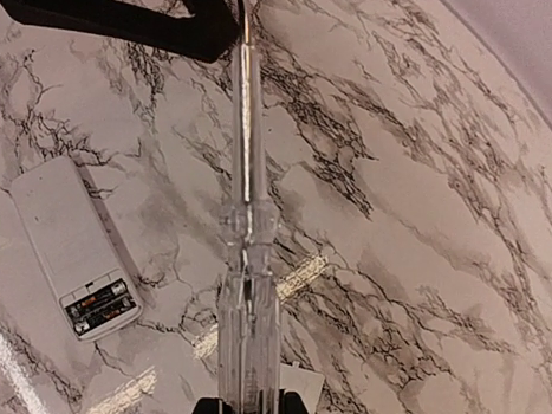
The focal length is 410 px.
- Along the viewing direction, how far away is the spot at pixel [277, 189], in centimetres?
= 32.1
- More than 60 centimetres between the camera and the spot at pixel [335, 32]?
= Nope
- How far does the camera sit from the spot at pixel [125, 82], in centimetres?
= 32.2
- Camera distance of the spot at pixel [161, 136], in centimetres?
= 31.3
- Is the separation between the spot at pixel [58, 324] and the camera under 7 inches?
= Nope
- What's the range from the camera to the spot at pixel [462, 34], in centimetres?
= 46.3
